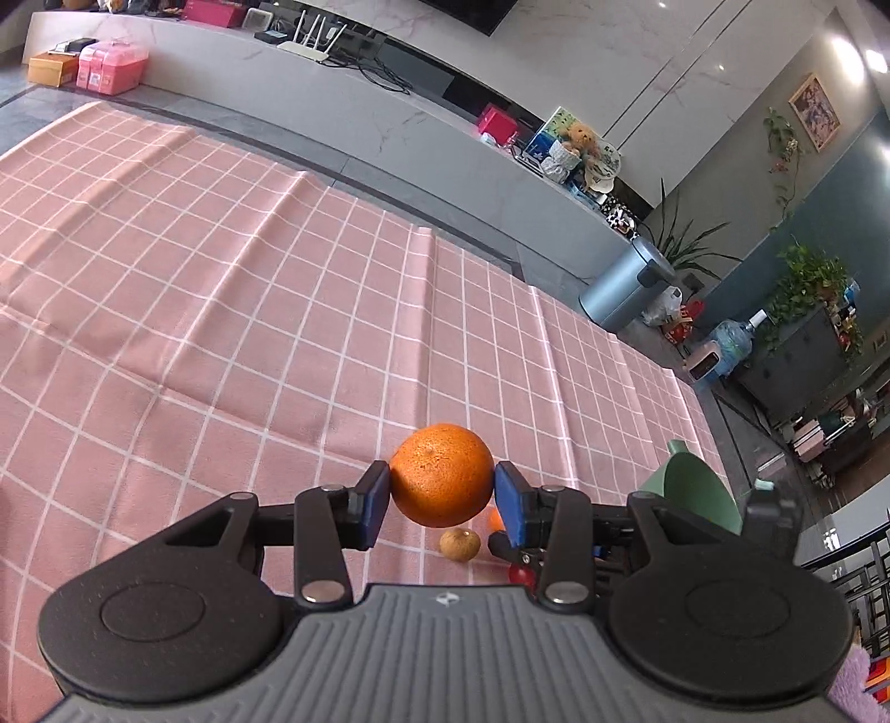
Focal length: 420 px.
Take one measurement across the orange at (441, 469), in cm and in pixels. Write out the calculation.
True span ≈ 3.7 cm
Endpoints: (441, 424), (441, 526)
Span in the image = 526 − 424 = 102 px
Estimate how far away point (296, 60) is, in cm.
112.8
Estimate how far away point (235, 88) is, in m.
1.173
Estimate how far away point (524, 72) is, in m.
1.387
